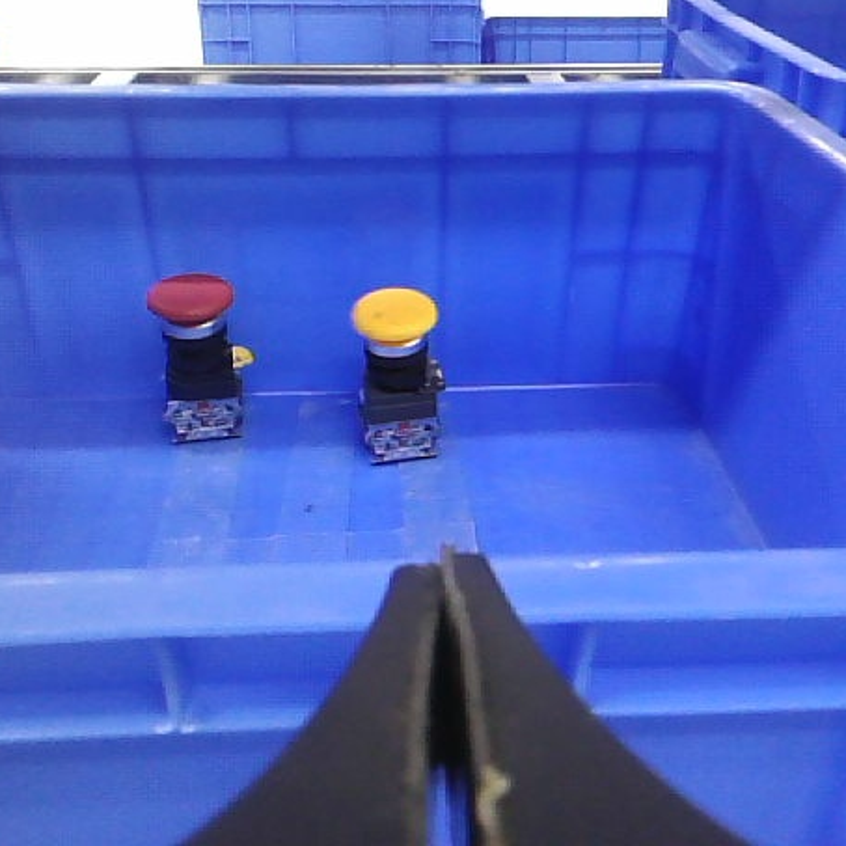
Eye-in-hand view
| width of the yellow button at 390,315 | 3.6 cm |
| the red button at 189,300 width estimate | 3.6 cm |
| the yellow button at 390,315 depth from viewpoint | 39.2 cm |
